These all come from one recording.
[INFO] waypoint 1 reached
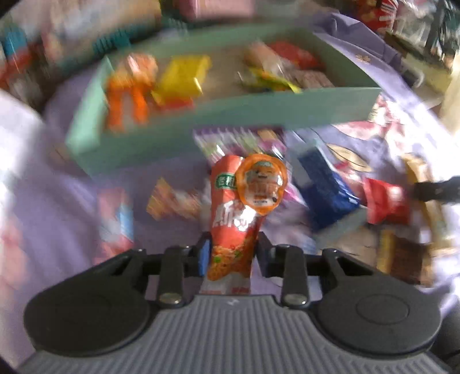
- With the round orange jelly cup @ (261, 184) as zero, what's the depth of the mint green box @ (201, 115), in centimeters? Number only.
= 4.7
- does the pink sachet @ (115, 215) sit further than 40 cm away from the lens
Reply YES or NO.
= NO
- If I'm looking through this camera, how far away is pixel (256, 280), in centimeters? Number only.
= 15.6
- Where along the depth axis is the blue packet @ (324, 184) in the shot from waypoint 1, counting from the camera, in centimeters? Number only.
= 17.8
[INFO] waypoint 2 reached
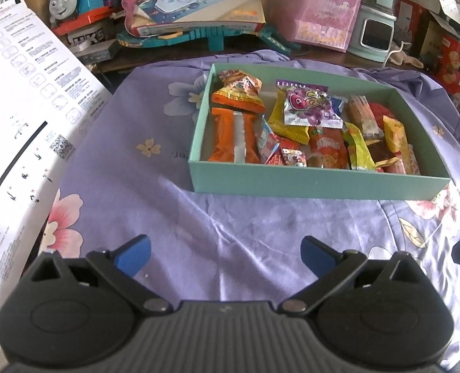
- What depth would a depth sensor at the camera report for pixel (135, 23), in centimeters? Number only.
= 41.4
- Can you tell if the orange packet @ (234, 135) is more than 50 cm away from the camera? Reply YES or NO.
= NO
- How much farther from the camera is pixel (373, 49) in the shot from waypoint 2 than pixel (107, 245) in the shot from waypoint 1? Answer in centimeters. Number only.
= 35.7
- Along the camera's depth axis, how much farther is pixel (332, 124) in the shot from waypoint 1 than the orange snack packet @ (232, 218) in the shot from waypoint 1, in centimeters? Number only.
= 10.3
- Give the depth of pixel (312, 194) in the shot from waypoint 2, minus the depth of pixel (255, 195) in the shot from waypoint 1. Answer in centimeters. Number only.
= 13.2
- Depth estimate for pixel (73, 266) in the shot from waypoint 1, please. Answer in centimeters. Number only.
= 16.3
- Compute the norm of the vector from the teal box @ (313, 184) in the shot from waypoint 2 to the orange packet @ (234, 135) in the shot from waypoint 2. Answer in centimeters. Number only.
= 12.3
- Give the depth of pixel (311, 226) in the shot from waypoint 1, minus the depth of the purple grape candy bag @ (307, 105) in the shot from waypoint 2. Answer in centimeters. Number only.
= -14.6
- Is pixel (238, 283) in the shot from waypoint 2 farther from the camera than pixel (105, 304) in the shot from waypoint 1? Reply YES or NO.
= YES
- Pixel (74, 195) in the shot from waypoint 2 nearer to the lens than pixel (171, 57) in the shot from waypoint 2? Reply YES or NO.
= YES
